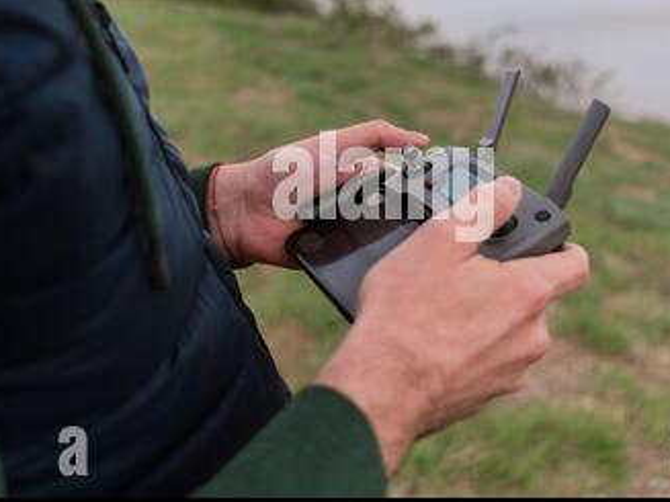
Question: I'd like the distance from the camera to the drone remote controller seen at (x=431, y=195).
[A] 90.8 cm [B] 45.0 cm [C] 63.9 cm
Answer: [A]

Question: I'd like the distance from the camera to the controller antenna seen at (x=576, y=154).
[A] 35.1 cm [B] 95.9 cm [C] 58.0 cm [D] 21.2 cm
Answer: [B]

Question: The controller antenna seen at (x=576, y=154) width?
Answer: 1.3 cm

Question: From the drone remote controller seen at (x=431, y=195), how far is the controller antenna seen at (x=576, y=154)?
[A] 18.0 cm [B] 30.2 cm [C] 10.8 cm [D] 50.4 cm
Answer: [C]

